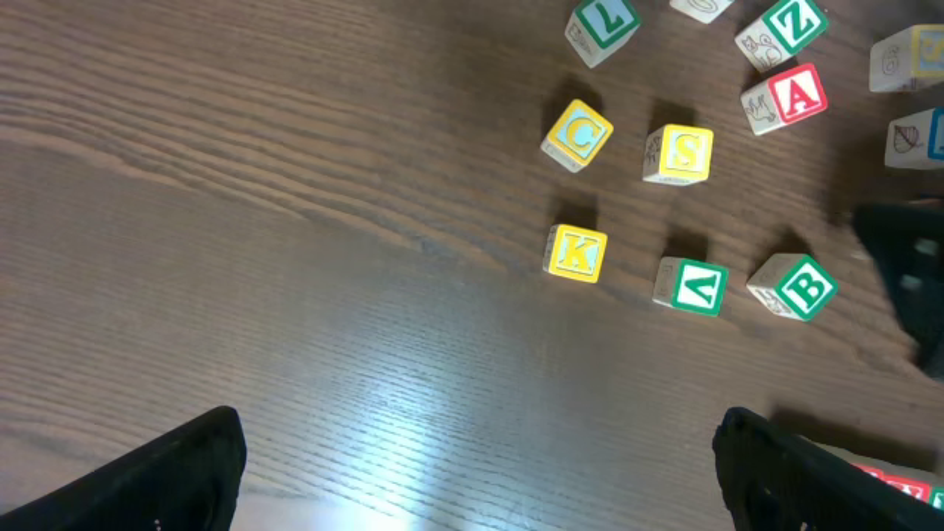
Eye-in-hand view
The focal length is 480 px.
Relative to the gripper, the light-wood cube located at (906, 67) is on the right.
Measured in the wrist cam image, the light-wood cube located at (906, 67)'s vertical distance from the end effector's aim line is two inches up.
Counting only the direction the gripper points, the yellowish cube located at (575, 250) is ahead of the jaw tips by seven inches.
